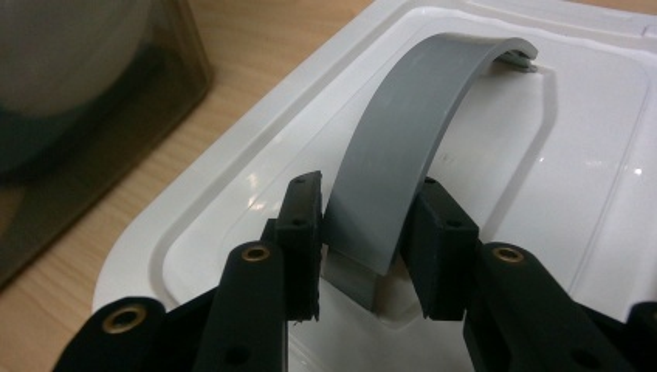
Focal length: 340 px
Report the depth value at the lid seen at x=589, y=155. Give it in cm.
Approximately 14.6 centimeters.
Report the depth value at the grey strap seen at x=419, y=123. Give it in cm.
Approximately 8.5 centimeters.
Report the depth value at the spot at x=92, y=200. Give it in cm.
Approximately 15.3 centimeters.
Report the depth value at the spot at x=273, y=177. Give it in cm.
Approximately 15.3 centimeters.
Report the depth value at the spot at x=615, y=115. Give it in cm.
Approximately 15.5 centimeters.
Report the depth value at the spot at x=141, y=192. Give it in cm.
Approximately 15.4 centimeters.
